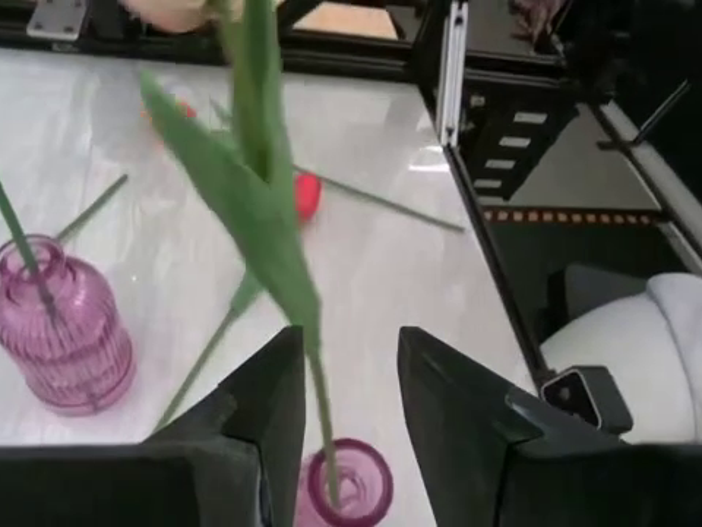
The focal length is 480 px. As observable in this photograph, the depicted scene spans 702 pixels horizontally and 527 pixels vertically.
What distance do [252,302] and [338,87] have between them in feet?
1.03

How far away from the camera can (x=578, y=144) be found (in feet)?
6.86

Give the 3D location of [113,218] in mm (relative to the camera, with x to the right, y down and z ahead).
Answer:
(-199, -37, 380)

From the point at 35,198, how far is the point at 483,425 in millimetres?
422

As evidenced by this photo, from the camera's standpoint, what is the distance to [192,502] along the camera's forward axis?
0.113ft

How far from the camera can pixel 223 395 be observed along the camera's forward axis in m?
0.07

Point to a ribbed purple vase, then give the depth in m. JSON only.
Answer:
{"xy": [63, 330], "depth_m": 0.225}

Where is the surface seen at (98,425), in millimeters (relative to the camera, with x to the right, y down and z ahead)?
(-161, 103, 287)

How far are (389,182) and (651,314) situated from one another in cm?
38.6

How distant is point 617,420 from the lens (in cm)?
35.7

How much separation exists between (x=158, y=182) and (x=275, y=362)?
37.9cm

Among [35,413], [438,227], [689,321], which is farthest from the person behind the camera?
[689,321]

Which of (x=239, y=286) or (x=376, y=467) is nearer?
(x=376, y=467)

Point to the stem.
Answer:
[323,398]

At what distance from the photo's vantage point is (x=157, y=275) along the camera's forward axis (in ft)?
1.18

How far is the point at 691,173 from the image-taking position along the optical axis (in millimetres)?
1974

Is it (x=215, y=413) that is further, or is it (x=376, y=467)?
(x=376, y=467)

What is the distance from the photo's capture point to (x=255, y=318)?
14.15 inches

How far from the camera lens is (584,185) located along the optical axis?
192.5cm

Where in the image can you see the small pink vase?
[345,483]
